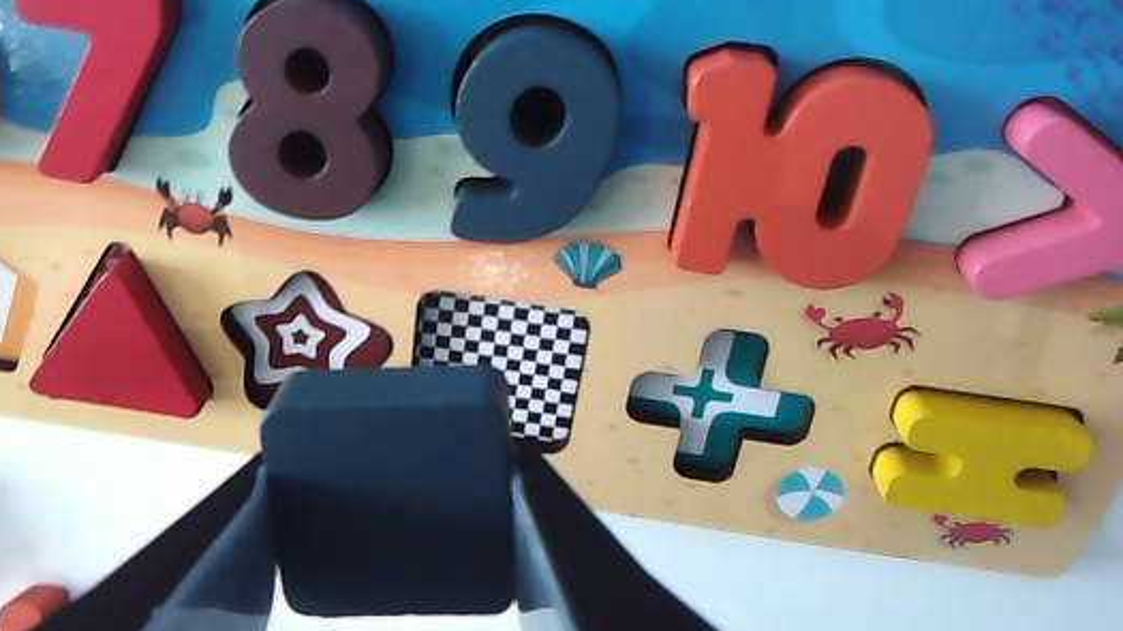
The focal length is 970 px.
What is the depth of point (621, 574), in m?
0.082
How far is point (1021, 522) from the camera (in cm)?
19.0
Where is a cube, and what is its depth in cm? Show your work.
Location: (390, 460)
Endpoints: (386, 369), (390, 615)
Apparent size = sqrt((390 - 386)**2 + (615 - 369)**2) = 246 px
Physical size ~ 2.9 cm
Depth = focal length * physical size / apparent size = 970 * 2.9 / 246 = 11.4 cm
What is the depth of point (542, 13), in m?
0.162
